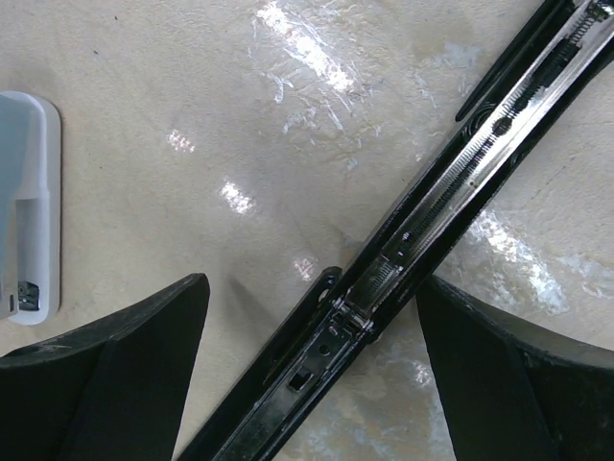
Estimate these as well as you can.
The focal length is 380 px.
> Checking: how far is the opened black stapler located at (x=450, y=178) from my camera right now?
12.4 cm
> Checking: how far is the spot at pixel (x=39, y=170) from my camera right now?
16.1 cm
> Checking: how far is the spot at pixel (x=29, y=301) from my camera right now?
17.5 cm
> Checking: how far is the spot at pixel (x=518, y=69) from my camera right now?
11.7 cm
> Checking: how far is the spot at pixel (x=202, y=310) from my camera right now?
14.3 cm
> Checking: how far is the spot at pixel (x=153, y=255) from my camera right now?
17.2 cm
